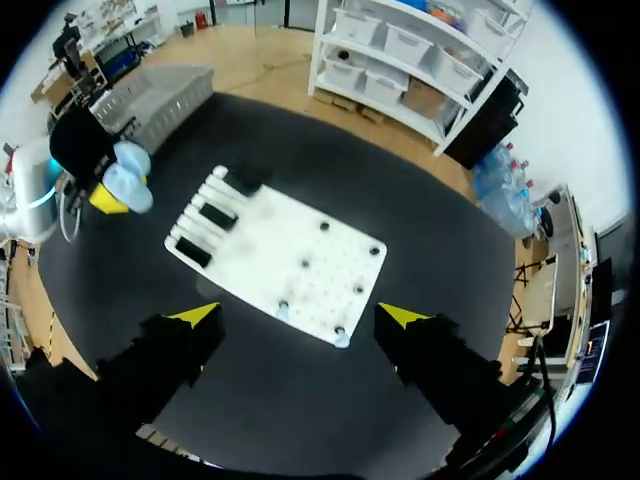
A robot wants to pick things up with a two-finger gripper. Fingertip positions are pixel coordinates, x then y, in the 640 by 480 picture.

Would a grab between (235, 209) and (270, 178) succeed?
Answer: Yes

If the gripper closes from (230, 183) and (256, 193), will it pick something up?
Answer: No

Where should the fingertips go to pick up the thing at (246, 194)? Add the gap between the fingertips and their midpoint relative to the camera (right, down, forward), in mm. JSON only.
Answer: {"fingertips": [[234, 200], [251, 176]], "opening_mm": 46, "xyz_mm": [-95, -66, 297]}

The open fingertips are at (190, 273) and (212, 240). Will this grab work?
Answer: Yes

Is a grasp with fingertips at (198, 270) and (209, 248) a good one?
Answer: Yes

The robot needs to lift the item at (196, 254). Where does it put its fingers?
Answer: [[191, 268], [205, 242]]

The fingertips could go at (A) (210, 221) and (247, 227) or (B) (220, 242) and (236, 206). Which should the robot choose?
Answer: B

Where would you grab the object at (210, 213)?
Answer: [[214, 233], [228, 208]]

